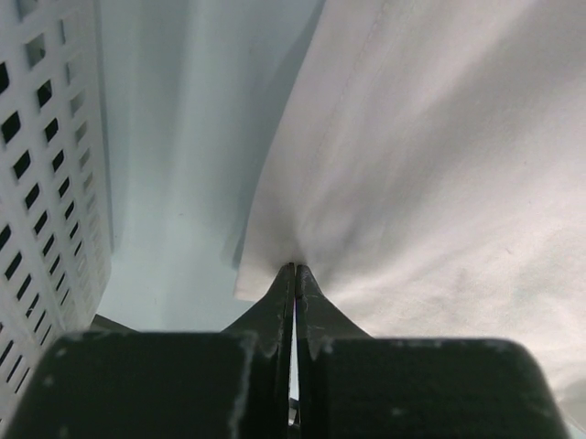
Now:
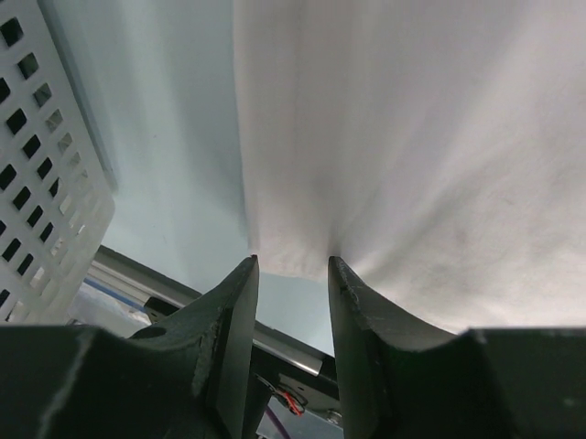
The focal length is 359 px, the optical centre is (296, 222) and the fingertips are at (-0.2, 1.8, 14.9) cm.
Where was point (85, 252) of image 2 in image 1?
[86, 318]
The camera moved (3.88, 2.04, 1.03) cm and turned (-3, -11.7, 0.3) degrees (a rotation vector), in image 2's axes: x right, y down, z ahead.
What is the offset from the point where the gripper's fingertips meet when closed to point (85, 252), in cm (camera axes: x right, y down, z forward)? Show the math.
Same point in image 1: (86, 318)
Lens distortion: small
With the camera's turn undone = (86, 318) rotated by (3, 11.7, -0.3) degrees = (177, 291)
Shift in x = 177 - 85 = 92 px
Pixels from centre = 177 - 296 = -119 px
Depth = (focal length * move right - pixels from centre * move ahead) / shift = (359 * 3.88 - (-119) * 1.03) / 92 = (1392.92 - (-122.57)) / 92 = 1515.49 / 92 = 16.5 cm
Right of the camera = (x - centre x) * depth / focal length = (85 - 296) * 16.5 / 359 = -9.7 cm
Down from the camera = (y - centre y) * depth / focal length = (252 - 222) * 16.5 / 359 = 1.4 cm
Offset = (right, down, depth) - fingertips = (-9.7, 1.4, 16.5) - (-0.2, 1.8, 14.9) = (-9.5, -0.4, 1.6) cm
Is that point where the fingertips would close? no
